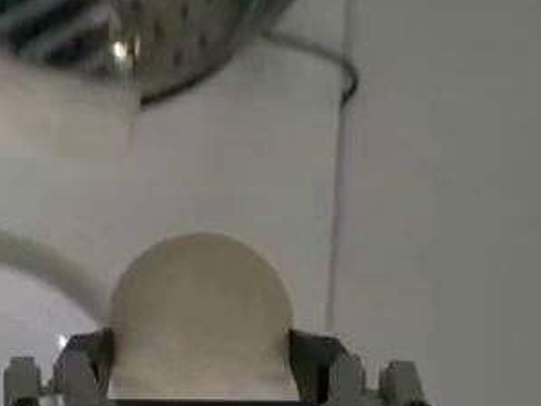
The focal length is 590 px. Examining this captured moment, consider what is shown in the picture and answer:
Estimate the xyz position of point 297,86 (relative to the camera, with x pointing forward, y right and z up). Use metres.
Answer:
(0.612, 0.025, 0.118)

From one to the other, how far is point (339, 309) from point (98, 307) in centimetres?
24.3

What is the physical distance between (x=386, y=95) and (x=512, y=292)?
0.879 ft

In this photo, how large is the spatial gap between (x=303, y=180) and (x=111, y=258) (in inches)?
8.23

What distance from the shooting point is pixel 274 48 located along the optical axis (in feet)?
1.98

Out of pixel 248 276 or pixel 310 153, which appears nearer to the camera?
pixel 248 276

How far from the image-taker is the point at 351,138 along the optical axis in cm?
63.4

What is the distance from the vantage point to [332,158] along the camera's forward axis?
62.4 centimetres

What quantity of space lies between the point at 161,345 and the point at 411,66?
1.749ft

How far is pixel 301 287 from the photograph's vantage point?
1.947 feet

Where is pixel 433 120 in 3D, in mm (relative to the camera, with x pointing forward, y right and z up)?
(682, 173, 90)

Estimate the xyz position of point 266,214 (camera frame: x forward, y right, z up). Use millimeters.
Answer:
(583, -6, -11)

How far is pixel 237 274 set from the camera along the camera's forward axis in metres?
0.23

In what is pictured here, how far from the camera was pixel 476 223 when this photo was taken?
69.5 cm

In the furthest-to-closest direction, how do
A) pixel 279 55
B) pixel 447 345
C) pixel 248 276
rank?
pixel 447 345 → pixel 279 55 → pixel 248 276

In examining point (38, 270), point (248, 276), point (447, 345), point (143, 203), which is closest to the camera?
point (248, 276)

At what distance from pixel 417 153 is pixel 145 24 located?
372mm

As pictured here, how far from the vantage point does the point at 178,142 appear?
0.55 m

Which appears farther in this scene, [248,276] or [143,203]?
[143,203]

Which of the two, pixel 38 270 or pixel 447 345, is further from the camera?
pixel 447 345

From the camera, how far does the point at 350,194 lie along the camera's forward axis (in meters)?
0.63

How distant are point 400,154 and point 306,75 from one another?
0.441 feet

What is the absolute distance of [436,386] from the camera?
0.66 meters
